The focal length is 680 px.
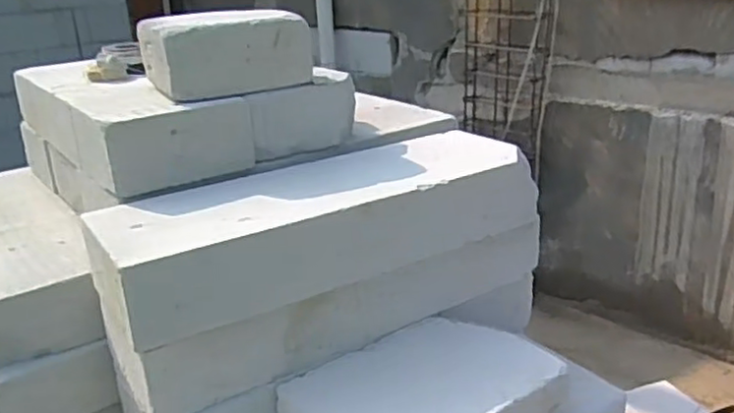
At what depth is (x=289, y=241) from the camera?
0.798 meters

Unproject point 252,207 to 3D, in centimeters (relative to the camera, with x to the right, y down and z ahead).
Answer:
(-13.8, 0.2, 82.4)

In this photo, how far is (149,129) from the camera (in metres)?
0.862

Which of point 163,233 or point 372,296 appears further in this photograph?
point 372,296

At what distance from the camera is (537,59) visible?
109.49 inches

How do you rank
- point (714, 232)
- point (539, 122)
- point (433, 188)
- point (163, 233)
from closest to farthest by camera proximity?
point (163, 233), point (433, 188), point (714, 232), point (539, 122)

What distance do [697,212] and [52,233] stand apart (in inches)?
90.17

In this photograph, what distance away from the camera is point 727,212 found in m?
2.465

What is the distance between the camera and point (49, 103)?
105.7cm

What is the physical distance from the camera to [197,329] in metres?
0.759

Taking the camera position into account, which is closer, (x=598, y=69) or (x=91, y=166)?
(x=91, y=166)

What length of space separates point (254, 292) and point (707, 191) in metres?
2.204

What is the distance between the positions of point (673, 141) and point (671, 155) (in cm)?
5.7

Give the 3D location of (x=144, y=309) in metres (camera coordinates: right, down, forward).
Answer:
(-0.232, 0.107, 0.712)

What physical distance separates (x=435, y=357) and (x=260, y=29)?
0.506 meters

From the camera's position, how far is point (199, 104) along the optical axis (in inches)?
36.09

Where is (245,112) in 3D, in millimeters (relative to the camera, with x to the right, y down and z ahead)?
(-168, -130, 944)

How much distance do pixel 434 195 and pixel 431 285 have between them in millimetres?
135

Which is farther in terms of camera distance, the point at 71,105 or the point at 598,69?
the point at 598,69

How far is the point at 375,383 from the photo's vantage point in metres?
0.893

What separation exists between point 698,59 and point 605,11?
39.2 cm

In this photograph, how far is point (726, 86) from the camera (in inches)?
92.85

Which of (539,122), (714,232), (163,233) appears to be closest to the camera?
(163,233)
